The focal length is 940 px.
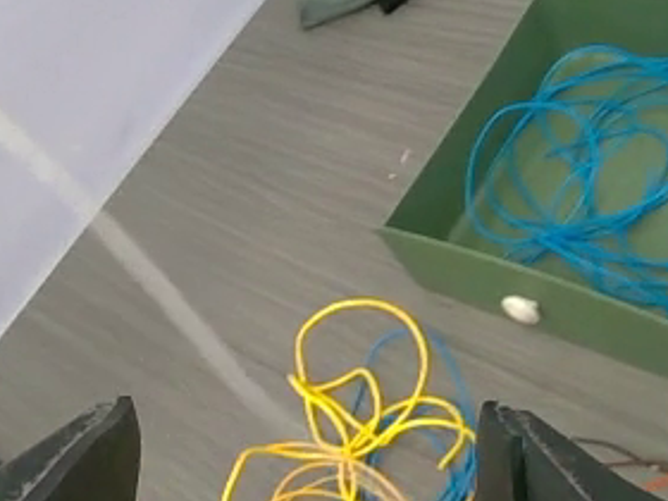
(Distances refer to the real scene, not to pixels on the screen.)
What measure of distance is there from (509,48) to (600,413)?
0.752ft

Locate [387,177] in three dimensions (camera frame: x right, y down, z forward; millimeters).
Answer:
(36, -48, 638)

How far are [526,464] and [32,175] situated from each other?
0.74m

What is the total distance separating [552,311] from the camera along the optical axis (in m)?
0.48

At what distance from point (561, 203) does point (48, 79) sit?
0.45 metres

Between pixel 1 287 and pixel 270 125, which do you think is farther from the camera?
pixel 1 287

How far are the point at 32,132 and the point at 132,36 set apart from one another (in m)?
0.12

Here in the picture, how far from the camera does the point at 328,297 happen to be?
1.982 ft

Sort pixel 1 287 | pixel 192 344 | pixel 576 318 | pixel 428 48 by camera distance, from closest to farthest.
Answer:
1. pixel 576 318
2. pixel 192 344
3. pixel 428 48
4. pixel 1 287

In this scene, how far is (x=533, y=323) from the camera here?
19.36 inches

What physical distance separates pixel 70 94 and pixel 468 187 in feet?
1.28

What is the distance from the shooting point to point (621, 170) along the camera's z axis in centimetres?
55.0

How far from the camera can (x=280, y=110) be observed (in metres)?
0.73

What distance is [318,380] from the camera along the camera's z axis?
1.870 ft

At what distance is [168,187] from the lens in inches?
29.31

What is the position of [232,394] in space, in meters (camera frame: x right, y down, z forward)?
(-0.065, 0.093, 0.596)

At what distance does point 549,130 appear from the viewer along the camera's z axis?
0.59 meters

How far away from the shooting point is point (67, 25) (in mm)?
781

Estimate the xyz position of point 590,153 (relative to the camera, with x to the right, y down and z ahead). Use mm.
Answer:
(153, -57, 566)

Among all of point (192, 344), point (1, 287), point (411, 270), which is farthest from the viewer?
point (1, 287)

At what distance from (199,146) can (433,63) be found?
20.0 cm

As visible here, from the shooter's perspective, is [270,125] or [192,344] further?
[270,125]

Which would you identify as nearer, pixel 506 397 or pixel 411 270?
pixel 506 397
